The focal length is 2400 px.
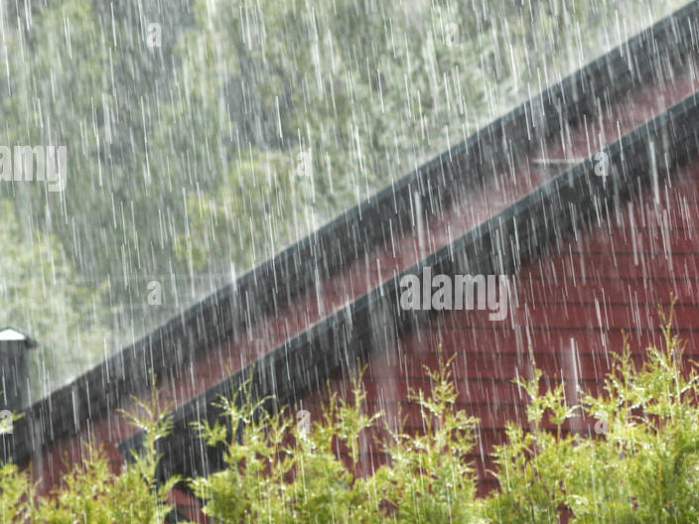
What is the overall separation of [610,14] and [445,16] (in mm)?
3503

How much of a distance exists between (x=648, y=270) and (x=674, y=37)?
41.8ft

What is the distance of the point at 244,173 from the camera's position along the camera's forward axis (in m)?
50.6

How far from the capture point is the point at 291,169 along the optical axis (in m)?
49.5

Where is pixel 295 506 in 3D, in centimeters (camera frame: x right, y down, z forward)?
(-27, 121, 1186)

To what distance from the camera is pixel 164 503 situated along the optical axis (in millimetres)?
12879

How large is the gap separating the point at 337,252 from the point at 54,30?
1268 inches

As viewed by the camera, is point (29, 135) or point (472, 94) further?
point (29, 135)

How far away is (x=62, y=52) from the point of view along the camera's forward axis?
186 feet

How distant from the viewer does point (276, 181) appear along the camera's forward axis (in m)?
50.0

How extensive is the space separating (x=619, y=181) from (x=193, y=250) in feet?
119

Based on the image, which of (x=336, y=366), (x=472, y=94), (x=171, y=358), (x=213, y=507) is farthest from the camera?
(x=472, y=94)

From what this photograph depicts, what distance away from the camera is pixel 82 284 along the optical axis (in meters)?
54.7

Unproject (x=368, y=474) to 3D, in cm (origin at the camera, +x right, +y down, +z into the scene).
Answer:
(15, 163, 1830)

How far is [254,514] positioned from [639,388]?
6.70ft

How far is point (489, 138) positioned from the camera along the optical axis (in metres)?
28.3

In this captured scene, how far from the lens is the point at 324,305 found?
2528 centimetres

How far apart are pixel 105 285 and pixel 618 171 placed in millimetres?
37827

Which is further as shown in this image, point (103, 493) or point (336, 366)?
point (336, 366)

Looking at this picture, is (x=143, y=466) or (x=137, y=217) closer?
(x=143, y=466)

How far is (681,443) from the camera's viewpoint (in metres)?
11.4

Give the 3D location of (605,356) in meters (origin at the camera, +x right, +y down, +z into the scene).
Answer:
(1.98, 0.73, 18.48)

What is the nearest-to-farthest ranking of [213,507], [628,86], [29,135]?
1. [213,507]
2. [628,86]
3. [29,135]
